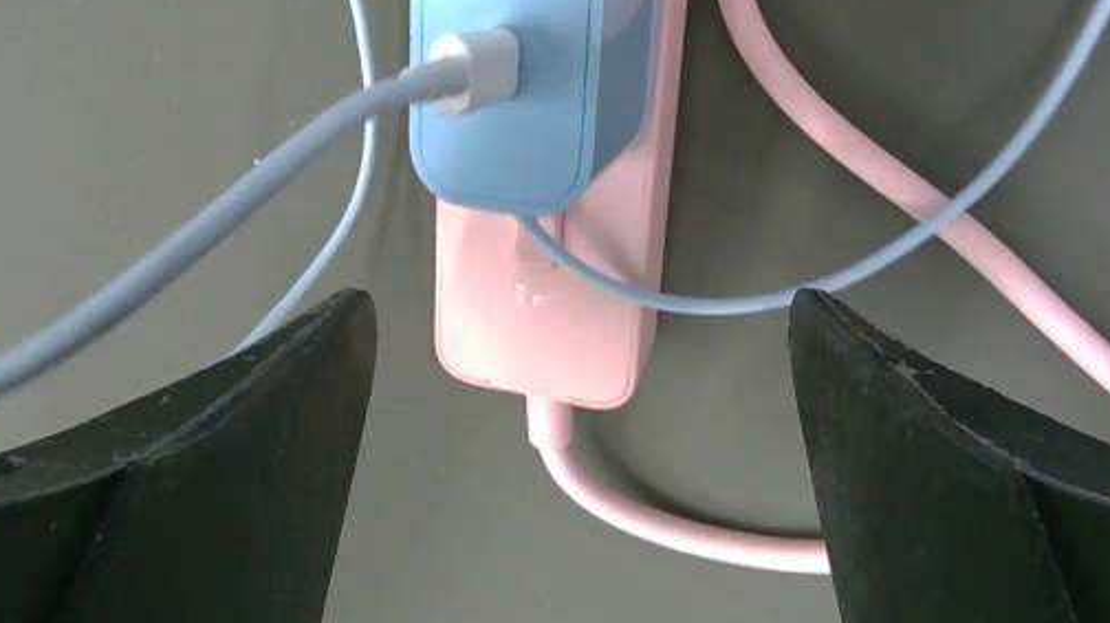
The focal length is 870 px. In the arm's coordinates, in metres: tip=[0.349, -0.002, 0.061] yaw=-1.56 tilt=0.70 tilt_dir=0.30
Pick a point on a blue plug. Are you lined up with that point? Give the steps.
Blue plug: pixel (534, 146)
Where the gripper would land if lowered vertically: (605, 277)
Offset right in the image ~ -0.002 m
Offset up in the image ~ 0.032 m
Image right, in the arm's axes = (cos(yaw), sin(yaw)) = (cos(-1.56), sin(-1.56)) = (0.011, -1.000)
Image up, in the arm's axes = (-sin(yaw), cos(yaw)) = (1.000, 0.011)
Move = offset right * image right + offset up * image up = -0.002 * (0.011, -1.000) + 0.032 * (1.000, 0.011) = (0.032, 0.002) m
New position = tip + move = (0.349, -0.002) + (0.032, 0.002) = (0.381, 0.000) m
Distance to move = sqrt(0.032**2 + 0.002**2) = 0.032 m
Lined up (within 0.02 m)? 0.032 >= 0.02, so no
